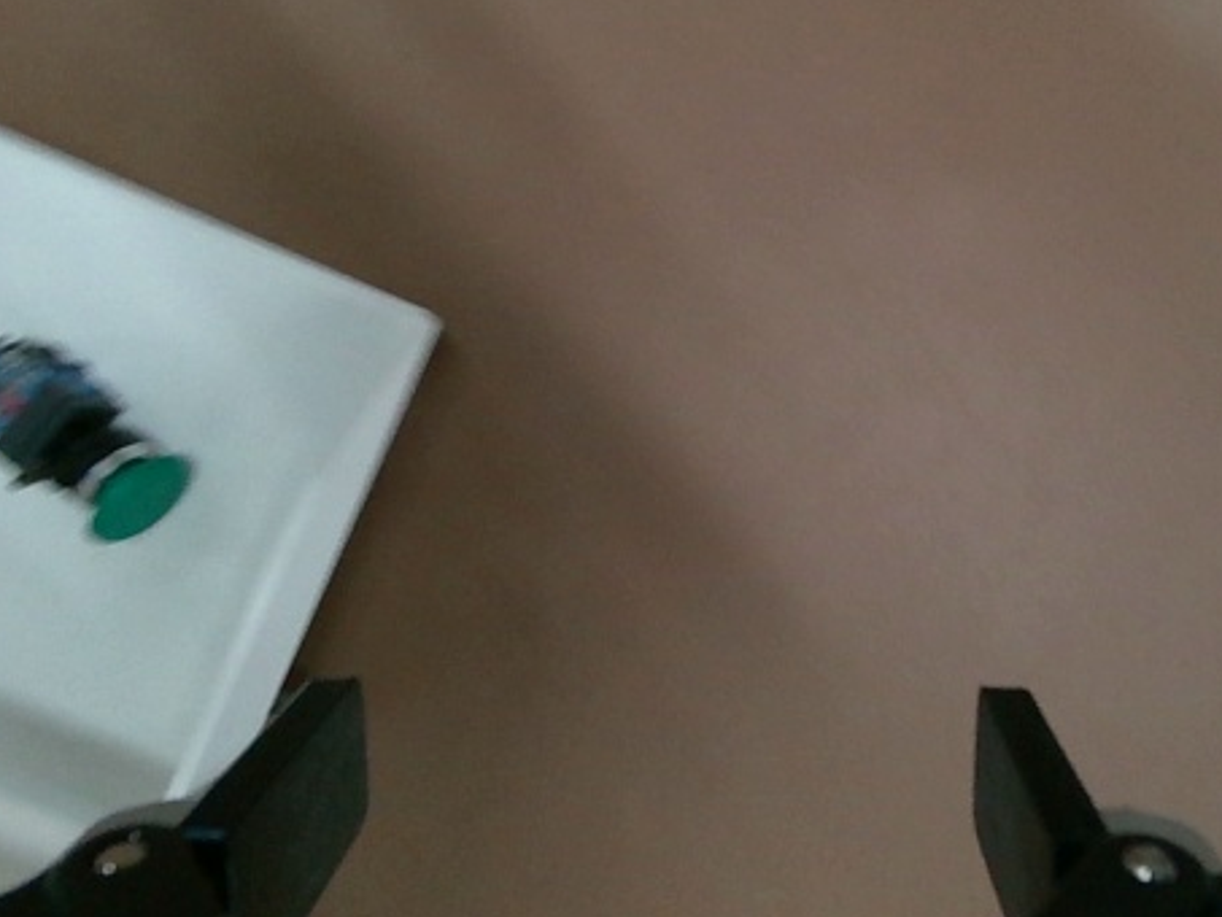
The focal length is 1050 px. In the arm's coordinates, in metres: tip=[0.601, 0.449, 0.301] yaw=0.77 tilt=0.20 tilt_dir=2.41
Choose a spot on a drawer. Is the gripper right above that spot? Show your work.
Drawer: pixel (281, 465)
Spot straight below the gripper: (729, 523)
Error right in the image: about -0.176 m
Error up in the image: about 0.030 m
Image right, in the arm's axes = (cos(yaw), sin(yaw)) = (cos(0.77), sin(0.77)) = (0.718, 0.696)
Image up, in the arm's axes = (-sin(yaw), cos(yaw)) = (-0.696, 0.718)
Move = error right * image right + error up * image up = -0.176 * (0.718, 0.696) + 0.030 * (-0.696, 0.718) = (-0.147, -0.101) m
New position = tip + move = (0.601, 0.449) + (-0.147, -0.101) = (0.454, 0.348) m
Distance to move = sqrt((-0.147)^2 + (-0.101)^2) = 0.178 m
Lined up (within 0.02 m)? 0.178 >= 0.02, so no
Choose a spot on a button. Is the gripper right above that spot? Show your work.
Button: pixel (68, 454)
Spot straight below the gripper: (729, 523)
Error right in the image: about -0.230 m
Error up in the image: about 0.036 m
Image right, in the arm's axes = (cos(yaw), sin(yaw)) = (cos(0.77), sin(0.77)) = (0.718, 0.696)
Image up, in the arm's axes = (-sin(yaw), cos(yaw)) = (-0.696, 0.718)
Move = error right * image right + error up * image up = -0.230 * (0.718, 0.696) + 0.036 * (-0.696, 0.718) = (-0.190, -0.134) m
New position = tip + move = (0.601, 0.449) + (-0.190, -0.134) = (0.411, 0.315) m
Distance to move = sqrt((-0.190)^2 + (-0.134)^2) = 0.232 m
Lined up (within 0.02 m)? 0.232 >= 0.02, so no
